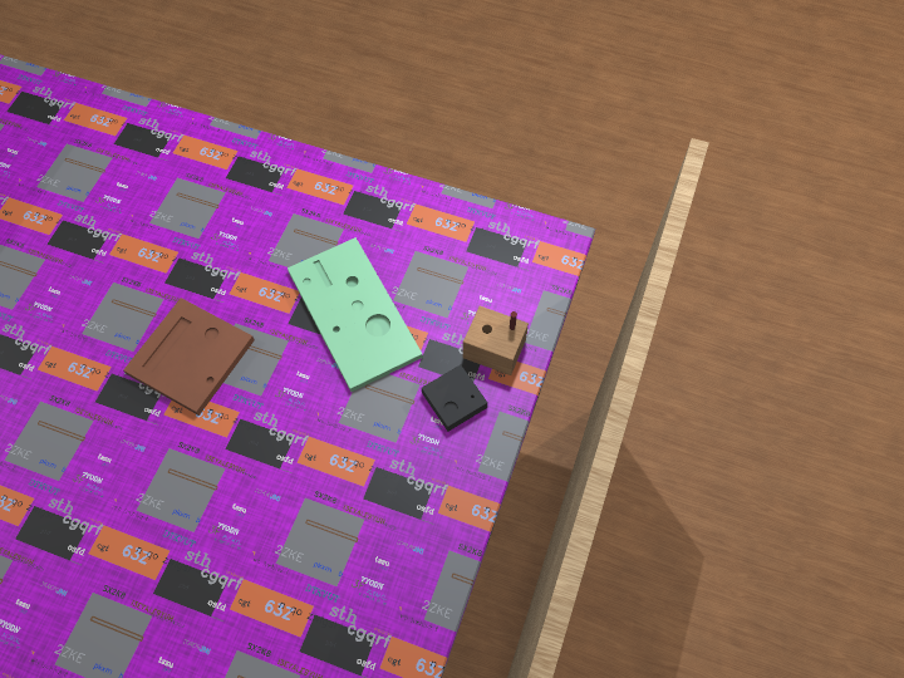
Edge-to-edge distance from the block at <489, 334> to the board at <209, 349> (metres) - 0.268 meters
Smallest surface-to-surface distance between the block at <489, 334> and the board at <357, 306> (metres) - 0.051 meters
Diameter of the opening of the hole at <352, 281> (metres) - 0.017 meters
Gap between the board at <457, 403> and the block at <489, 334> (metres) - 0.016 meters
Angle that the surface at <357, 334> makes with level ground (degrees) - 0 deg
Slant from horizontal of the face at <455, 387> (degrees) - 0 deg
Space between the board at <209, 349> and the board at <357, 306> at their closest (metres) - 0.078 meters
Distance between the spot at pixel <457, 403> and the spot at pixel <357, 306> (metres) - 0.190 meters
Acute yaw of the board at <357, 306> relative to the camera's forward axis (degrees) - 27 deg
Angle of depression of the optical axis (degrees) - 64 deg
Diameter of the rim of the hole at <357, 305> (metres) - 0.016 meters
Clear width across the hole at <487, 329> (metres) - 0.013 meters
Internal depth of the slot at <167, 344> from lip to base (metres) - 0.004 meters
